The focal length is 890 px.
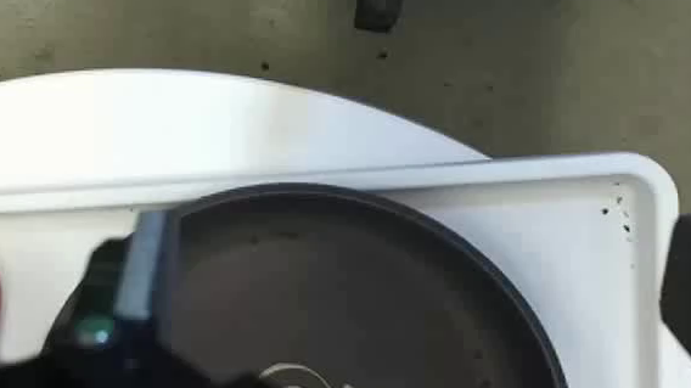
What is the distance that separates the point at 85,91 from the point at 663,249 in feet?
1.19

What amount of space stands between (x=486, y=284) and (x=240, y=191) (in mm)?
151

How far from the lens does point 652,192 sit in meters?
0.54

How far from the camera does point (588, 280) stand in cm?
56.3

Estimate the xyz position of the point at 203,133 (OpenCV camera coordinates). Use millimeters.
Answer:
(-89, -38, 551)

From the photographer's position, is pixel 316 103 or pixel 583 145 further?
pixel 583 145

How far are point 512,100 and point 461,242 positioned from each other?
0.82m

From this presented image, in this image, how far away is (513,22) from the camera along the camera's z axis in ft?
4.15

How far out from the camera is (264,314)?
0.56 m

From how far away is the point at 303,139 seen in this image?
1.809 feet

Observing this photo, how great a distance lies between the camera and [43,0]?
48.80 inches

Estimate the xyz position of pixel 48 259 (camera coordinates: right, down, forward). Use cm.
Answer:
(-19.1, 4.2, 55.9)

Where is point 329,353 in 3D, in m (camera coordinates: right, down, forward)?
(-0.012, 0.100, 0.569)

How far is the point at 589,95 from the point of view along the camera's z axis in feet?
4.23

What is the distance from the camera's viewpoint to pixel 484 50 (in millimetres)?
1273

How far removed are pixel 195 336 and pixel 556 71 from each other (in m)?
0.85

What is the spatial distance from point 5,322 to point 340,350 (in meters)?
0.22

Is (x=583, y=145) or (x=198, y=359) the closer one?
(x=198, y=359)

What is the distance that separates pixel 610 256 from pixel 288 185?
0.20 meters

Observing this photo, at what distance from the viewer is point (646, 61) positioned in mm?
1282
